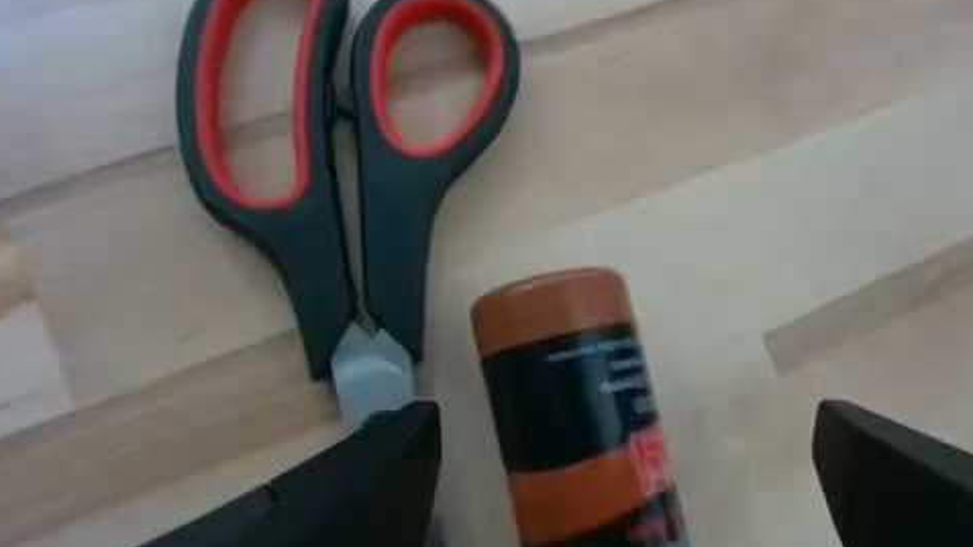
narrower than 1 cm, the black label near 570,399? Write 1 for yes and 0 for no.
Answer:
0
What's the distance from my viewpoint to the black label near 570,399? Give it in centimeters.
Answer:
~12 cm
